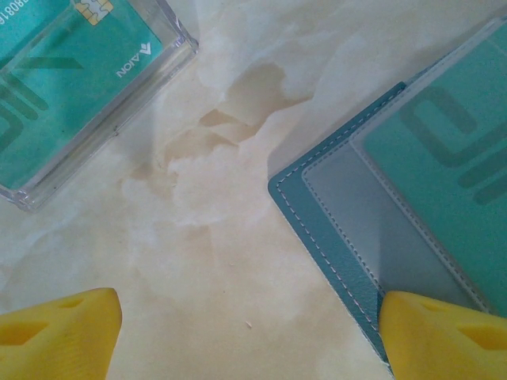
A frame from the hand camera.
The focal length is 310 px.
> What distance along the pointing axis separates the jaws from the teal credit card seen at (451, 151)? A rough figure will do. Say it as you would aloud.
three centimetres
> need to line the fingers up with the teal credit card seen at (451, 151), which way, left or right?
right
